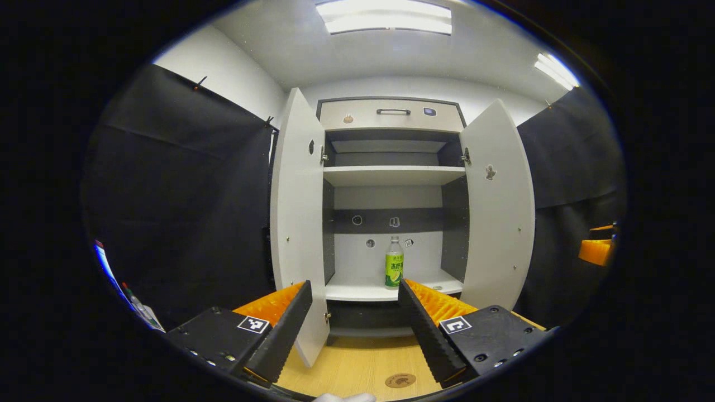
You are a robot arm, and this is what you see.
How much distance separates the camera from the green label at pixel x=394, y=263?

52.2 cm.

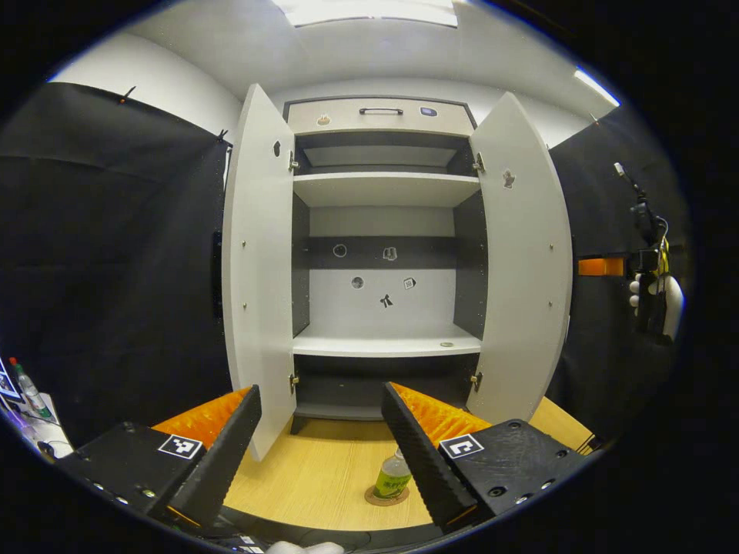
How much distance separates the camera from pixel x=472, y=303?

62.1 cm.

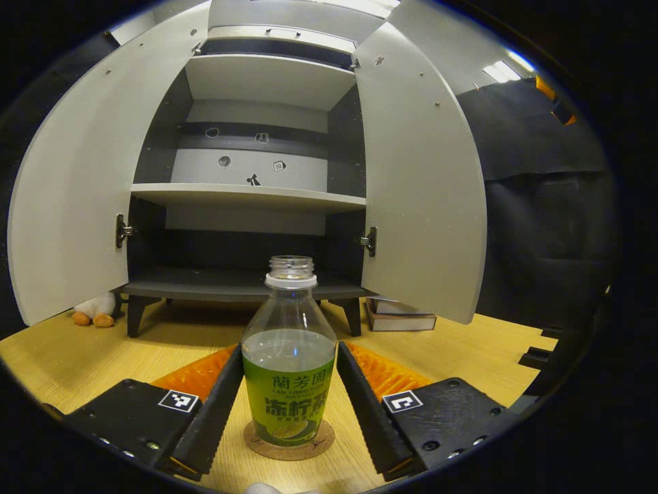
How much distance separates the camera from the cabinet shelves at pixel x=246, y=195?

34.7 cm.

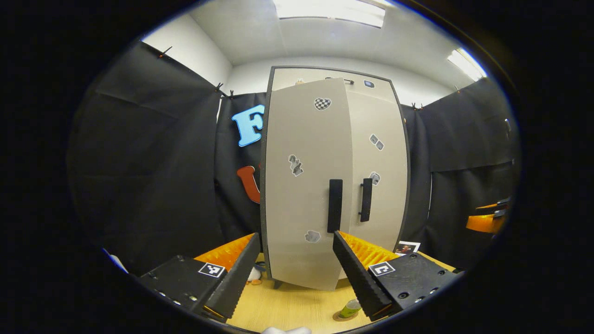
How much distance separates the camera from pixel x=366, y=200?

33.4 cm.

